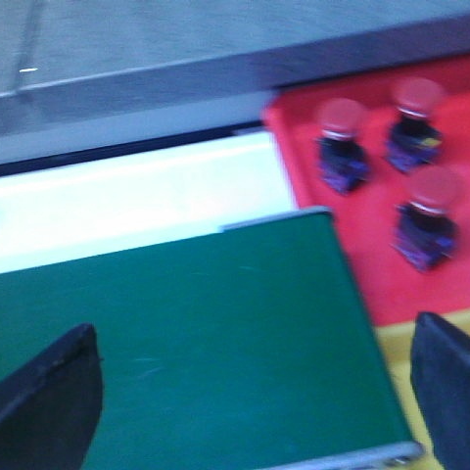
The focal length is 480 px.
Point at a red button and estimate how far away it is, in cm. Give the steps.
Pixel: (342, 115)
Edges: (318, 109), (364, 121)
Size in pixels = √((364 - 318)² + (121 - 109)²) = 48 px
Physical size ≈ 3.7 cm
Depth = focal length × physical size / size in pixels = 480 × 3.7 / 48 = 37.0 cm
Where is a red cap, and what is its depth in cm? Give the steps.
Pixel: (417, 95)
Edges: (393, 88), (440, 101)
Size in pixels = √((440 - 393)² + (101 - 88)²) = 49 px
Physical size ≈ 3.7 cm
Depth = focal length × physical size / size in pixels = 480 × 3.7 / 49 = 36.2 cm
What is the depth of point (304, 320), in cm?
28.0
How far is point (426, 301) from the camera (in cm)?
32.3
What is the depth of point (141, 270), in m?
0.31
